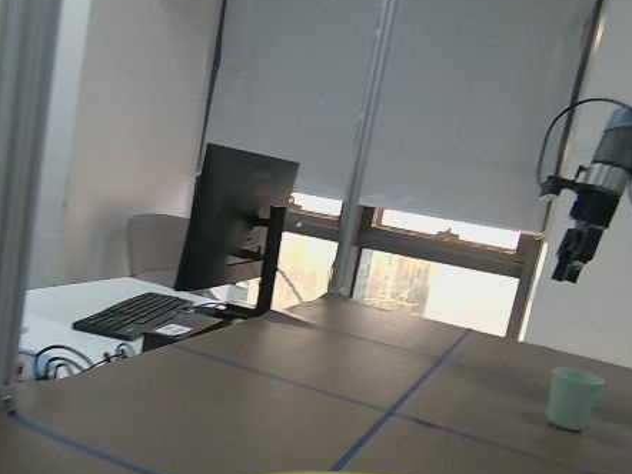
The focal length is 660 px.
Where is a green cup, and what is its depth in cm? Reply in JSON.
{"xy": [574, 387], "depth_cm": 104.2}
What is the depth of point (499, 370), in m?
1.342
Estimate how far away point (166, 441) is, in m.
0.769
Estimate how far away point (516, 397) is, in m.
1.175
